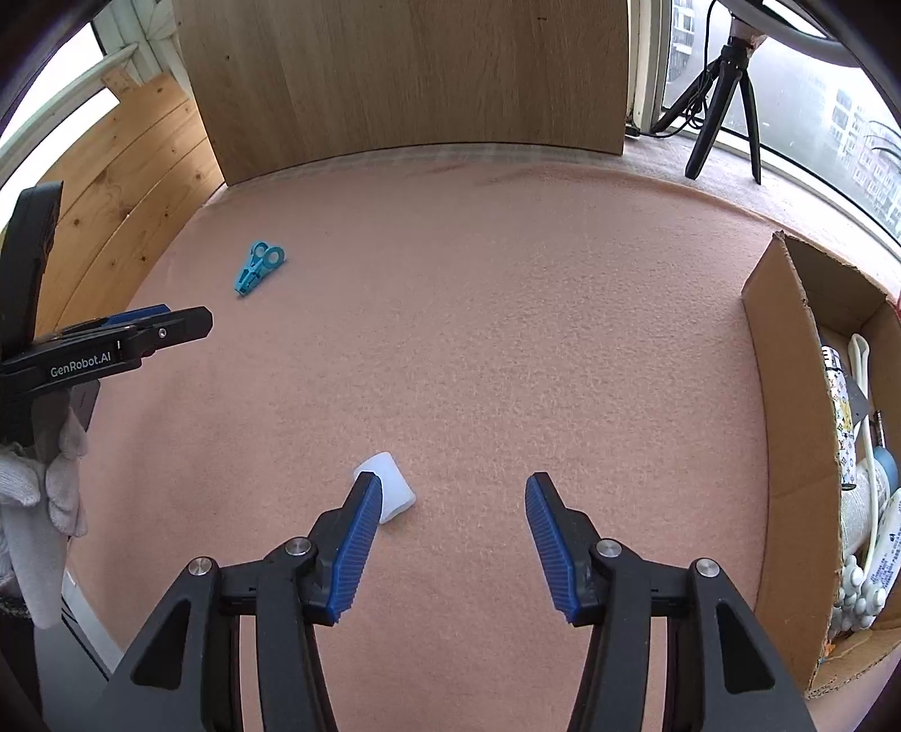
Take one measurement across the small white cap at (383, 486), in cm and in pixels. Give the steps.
Actual size ≈ 3.0 cm
Opposite edges: (367, 459), (400, 513)
Apparent size = √((400 - 367)² + (513 - 459)²) = 63 px
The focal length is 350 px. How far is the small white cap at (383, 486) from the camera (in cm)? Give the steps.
Depth = focal length × actual size / apparent size = 350 × 3.0 / 63 = 16.7 cm
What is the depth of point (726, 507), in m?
0.133
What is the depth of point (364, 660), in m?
0.130
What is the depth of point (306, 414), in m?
0.192
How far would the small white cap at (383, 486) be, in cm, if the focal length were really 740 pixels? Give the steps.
Depth = focal length × actual size / apparent size = 740 × 3.0 / 63 = 35.2 cm
